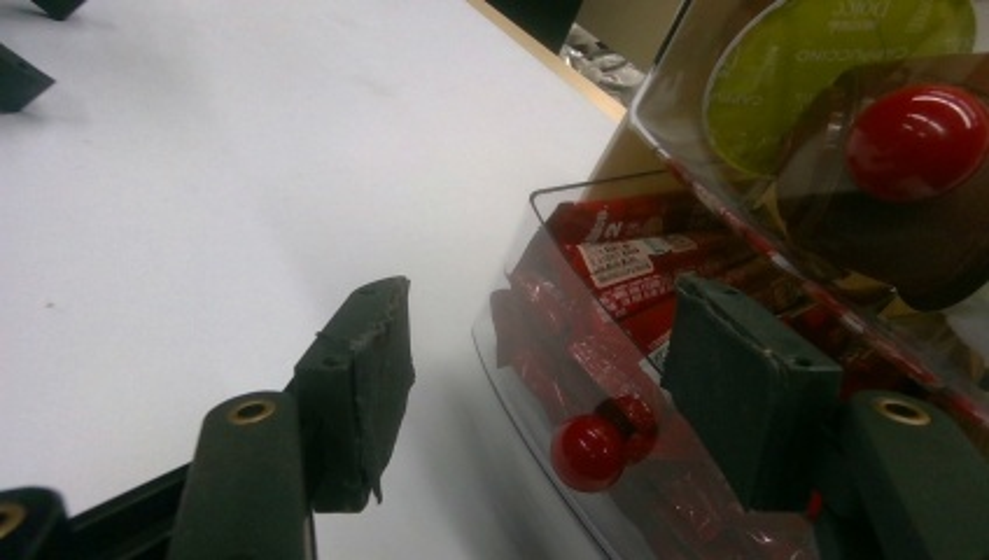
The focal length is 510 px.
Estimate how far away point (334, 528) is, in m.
0.142
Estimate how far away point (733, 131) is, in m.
0.123
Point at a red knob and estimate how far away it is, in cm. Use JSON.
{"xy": [917, 136], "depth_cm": 7.4}
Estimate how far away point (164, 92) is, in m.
0.252
